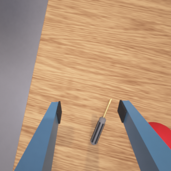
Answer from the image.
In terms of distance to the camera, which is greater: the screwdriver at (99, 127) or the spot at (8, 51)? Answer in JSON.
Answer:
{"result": "spot at (8, 51)"}
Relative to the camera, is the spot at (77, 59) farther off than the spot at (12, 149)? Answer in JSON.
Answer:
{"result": false}
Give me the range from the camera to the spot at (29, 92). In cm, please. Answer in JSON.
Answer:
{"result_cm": 22.3}
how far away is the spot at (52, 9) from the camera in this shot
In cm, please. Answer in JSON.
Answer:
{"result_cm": 22.1}
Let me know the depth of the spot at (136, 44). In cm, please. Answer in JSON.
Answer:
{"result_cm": 22.3}
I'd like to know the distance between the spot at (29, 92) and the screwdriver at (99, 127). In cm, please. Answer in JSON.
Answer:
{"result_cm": 15.2}
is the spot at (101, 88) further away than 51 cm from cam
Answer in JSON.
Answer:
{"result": false}
